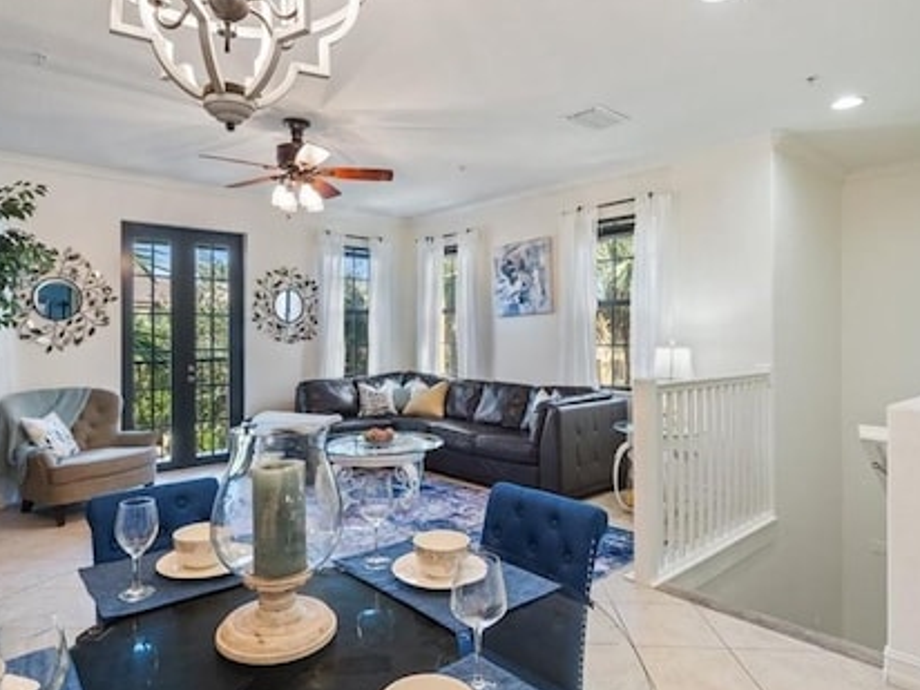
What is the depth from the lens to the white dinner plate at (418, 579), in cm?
148.1
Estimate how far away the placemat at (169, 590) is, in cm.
144.2
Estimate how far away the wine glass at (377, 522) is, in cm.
170.5
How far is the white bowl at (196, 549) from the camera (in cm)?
153.2
